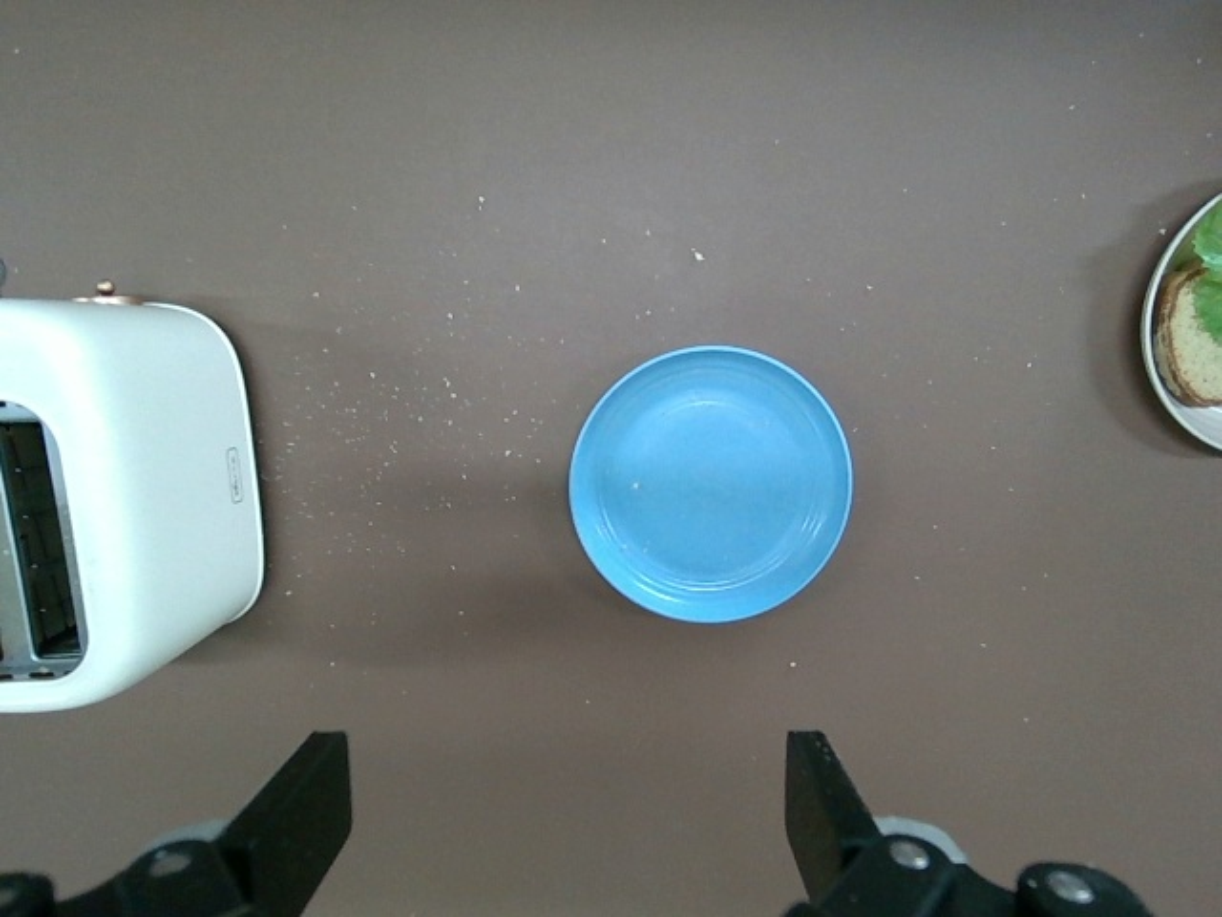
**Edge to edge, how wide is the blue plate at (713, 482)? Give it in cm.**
19.9 cm

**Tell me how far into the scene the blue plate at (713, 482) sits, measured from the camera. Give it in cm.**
53.5 cm

